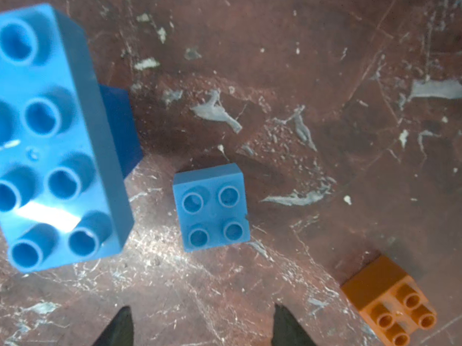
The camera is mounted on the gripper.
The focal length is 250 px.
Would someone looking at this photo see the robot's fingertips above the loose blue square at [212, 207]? no
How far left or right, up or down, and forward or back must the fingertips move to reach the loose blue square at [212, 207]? 0.4 centimeters to the right / 2.4 centimeters up / 3.5 centimeters forward
